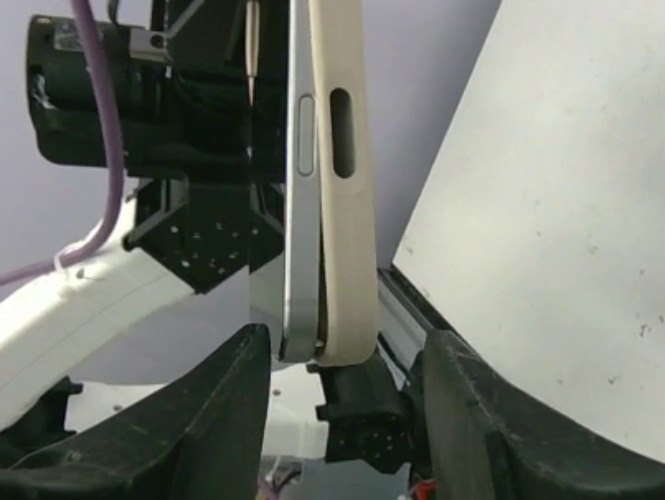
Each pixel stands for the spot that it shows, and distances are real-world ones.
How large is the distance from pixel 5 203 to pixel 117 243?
0.37m

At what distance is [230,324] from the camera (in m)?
0.82

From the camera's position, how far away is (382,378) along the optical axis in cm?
54.4

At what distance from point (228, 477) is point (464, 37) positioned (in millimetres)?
749

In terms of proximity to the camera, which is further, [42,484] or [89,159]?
[89,159]

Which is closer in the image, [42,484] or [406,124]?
[42,484]

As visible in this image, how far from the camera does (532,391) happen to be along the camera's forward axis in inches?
20.70

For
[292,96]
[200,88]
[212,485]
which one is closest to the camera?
[212,485]

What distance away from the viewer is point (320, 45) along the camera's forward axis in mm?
144

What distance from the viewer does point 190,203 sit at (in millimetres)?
352

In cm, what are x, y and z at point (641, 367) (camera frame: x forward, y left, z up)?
(43.6, -21.3, -8.1)

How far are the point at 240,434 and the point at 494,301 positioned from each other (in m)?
0.52

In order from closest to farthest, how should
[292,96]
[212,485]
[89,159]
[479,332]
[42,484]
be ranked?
1. [42,484]
2. [212,485]
3. [292,96]
4. [89,159]
5. [479,332]

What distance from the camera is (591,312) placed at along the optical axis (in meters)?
0.49

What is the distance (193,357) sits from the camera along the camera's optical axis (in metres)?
0.82

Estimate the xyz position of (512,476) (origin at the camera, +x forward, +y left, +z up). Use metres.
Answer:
(0.065, -0.018, -0.023)

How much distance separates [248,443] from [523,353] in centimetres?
47.4

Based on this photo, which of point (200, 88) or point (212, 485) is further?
point (200, 88)

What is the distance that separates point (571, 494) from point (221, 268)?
348 mm

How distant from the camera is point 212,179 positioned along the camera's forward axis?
353 mm

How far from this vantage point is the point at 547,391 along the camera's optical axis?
512 mm

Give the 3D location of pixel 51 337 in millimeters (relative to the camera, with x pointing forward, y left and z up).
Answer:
(405, 173, -54)

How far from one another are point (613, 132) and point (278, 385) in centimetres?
33.6
